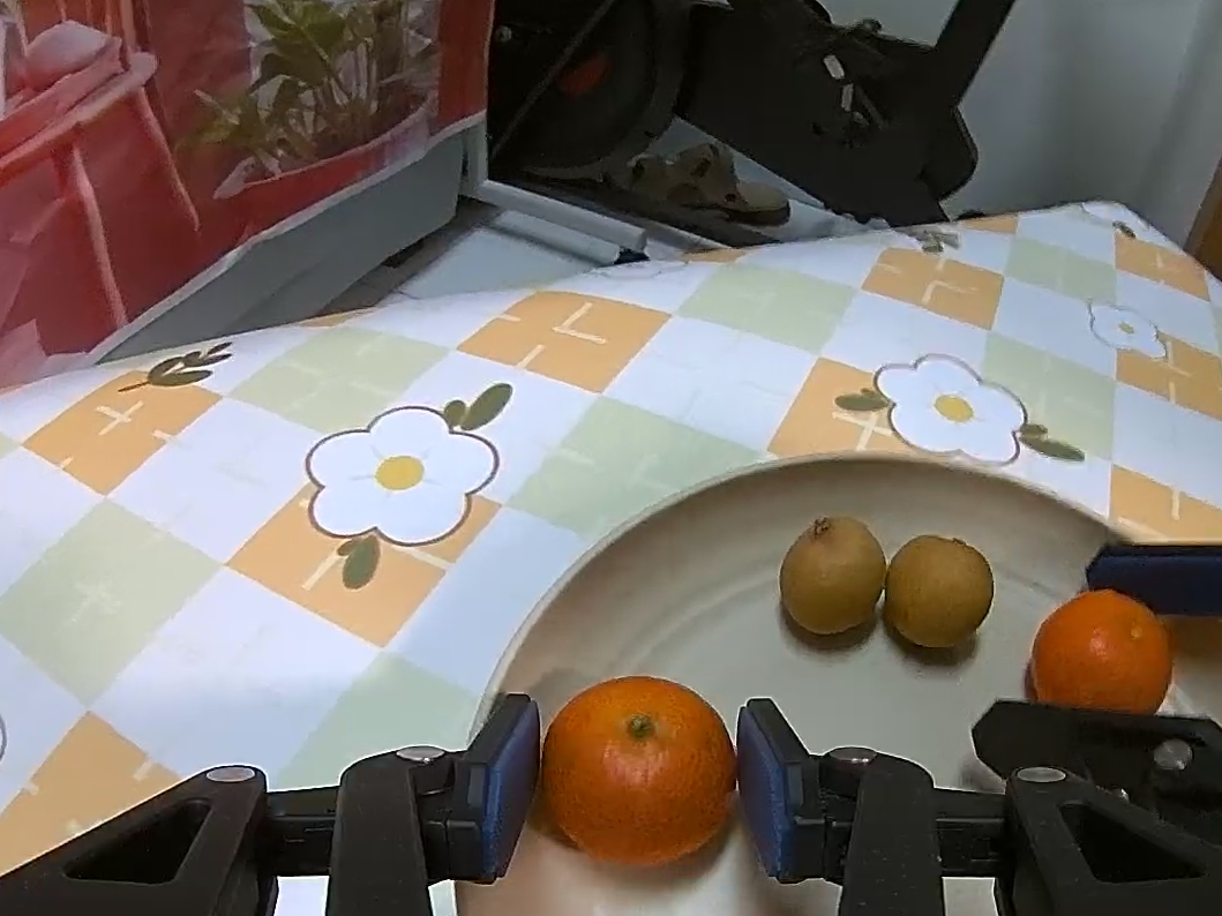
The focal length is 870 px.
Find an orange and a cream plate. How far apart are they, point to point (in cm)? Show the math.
Orange: at (638, 770), depth ≈ 15.0 cm
Cream plate: at (652, 528), depth ≈ 19.9 cm
Difference across the image ≈ 4.2 cm
Depth difference = 19.9 − 15.0 = 4.9 cm
Distance = √(difference across the image² + depth difference²) = √(4.2² + 4.9²) = 6.5 cm
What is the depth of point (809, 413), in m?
0.27
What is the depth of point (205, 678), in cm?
19.2
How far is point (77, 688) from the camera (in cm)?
18.5
